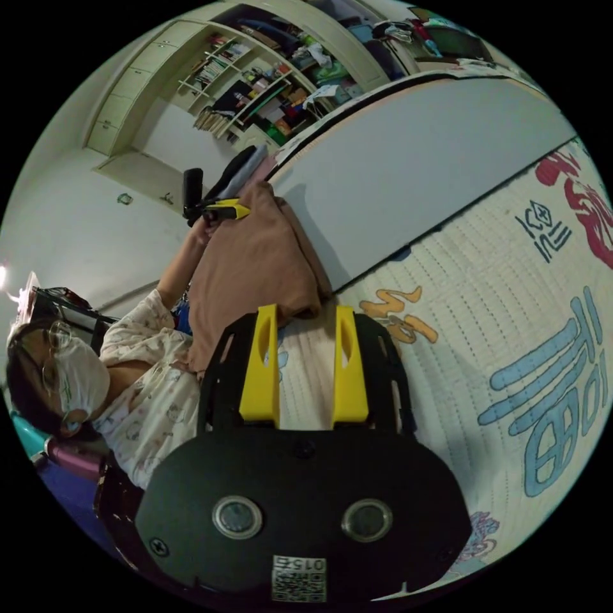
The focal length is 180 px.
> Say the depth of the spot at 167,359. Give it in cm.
Roughly 40.4 centimeters.
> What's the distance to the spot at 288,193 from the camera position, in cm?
Depth: 47.5 centimeters.
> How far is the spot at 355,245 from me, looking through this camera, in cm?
It's roughly 26.4 centimeters from the lens.
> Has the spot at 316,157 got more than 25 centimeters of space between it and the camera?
Yes
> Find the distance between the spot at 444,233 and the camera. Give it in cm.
Depth: 17.9 centimeters.
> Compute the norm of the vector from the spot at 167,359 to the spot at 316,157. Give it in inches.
About 30.5 inches.
